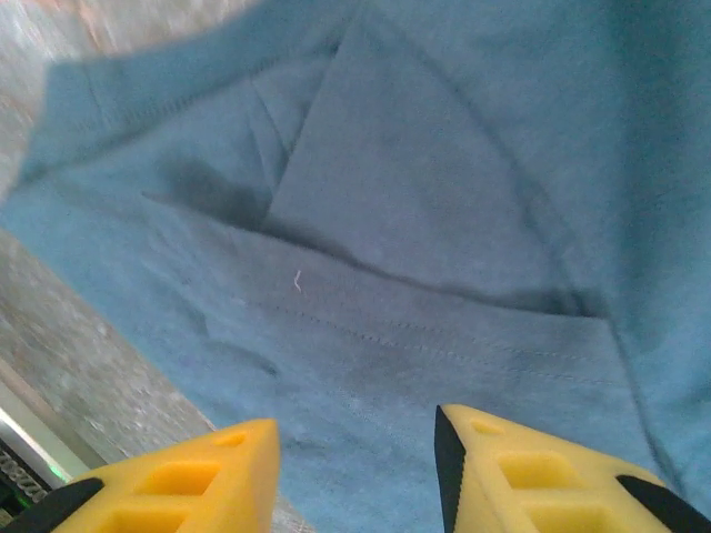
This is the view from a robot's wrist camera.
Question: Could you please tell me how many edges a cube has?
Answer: A cube has twelve edges.

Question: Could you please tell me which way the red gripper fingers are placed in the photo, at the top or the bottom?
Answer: The gripper fingers are at the bottom, but they are yellow rather than red.

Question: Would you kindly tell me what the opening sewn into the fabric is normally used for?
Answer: It looks like a pocket, which is normally used for holding small items or keeping hands warm.

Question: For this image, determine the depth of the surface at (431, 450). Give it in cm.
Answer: About 16.0 cm

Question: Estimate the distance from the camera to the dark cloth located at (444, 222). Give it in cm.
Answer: About 14.0 cm

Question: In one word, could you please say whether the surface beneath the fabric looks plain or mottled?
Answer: Mottled

